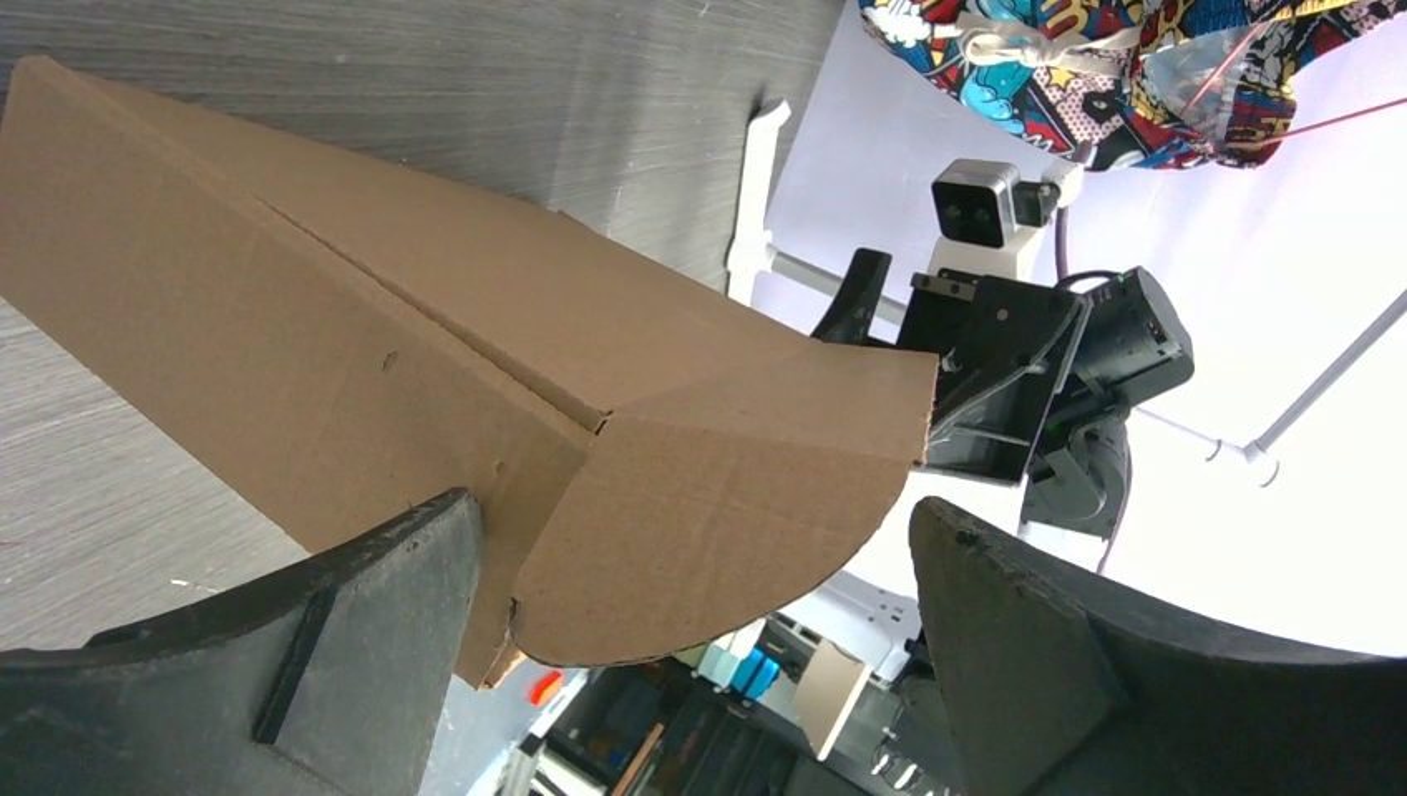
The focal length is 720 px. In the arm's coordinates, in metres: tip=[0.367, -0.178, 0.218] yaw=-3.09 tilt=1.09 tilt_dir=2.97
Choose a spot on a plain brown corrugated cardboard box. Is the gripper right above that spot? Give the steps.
Plain brown corrugated cardboard box: at (374, 330)
Where the gripper would land: (49, 163)
Offset right in the picture ≈ -0.006 m, after correcting for the viewing angle (in raw pixels, the point is right of the landing spot)
Offset up in the picture ≈ 0.017 m, after correcting for the viewing angle (in raw pixels, the point is below the landing spot)
Picture right, in the arm's axes = (cos(yaw), sin(yaw)) = (cos(-3.09), sin(-3.09)) = (-0.999, -0.052)
Picture up, in the arm's axes = (-sin(yaw), cos(yaw)) = (0.052, -0.999)
Move = offset right × picture right + offset up × picture up = -0.006 × (-0.999, -0.052) + 0.017 × (0.052, -0.999) = (0.007, -0.017) m
Goal = tip + move = (0.367, -0.178) + (0.007, -0.017) = (0.374, -0.195) m
Length of the move = √(0.007² + (-0.017)²) = 0.018 m
Lined up (within 0.02 m)? 0.018 < 0.02, so yes
